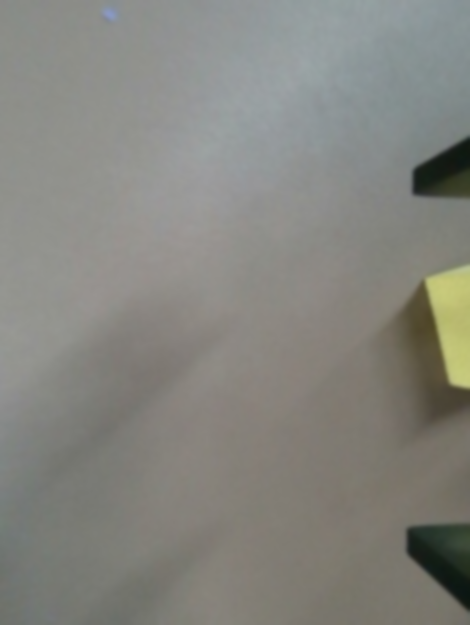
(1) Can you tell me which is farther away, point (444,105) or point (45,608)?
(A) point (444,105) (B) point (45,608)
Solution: A
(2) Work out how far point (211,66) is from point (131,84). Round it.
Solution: 4 cm.
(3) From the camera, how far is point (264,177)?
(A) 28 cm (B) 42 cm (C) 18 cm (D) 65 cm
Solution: A
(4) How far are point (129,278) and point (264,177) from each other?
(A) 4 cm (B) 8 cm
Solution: B
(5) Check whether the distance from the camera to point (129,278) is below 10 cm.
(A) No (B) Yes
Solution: A
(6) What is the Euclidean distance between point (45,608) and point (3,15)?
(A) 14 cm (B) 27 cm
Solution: B
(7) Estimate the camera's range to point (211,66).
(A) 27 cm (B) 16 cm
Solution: A
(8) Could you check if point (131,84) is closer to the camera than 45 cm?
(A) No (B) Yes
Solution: B
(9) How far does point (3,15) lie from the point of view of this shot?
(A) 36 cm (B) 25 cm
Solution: B
